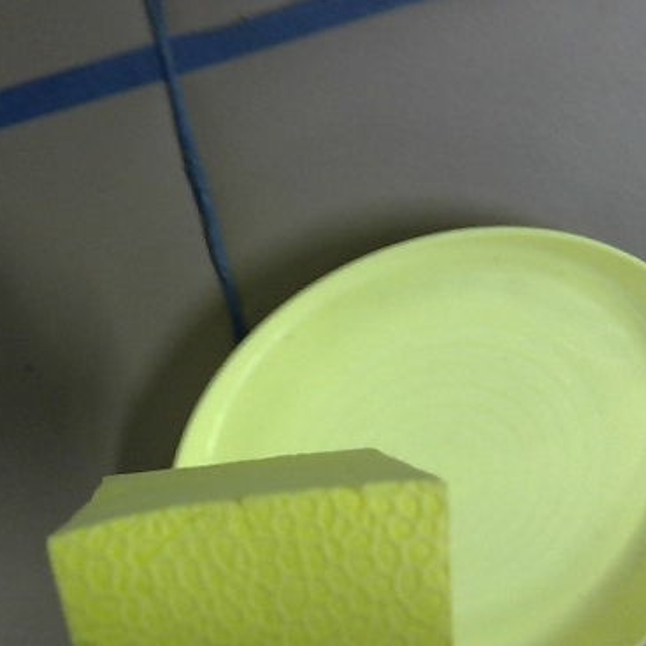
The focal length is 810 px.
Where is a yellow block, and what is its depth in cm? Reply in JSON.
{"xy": [265, 620], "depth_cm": 12.7}
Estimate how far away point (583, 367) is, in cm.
26.5
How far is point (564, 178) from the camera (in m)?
0.246
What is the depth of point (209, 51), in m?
0.226
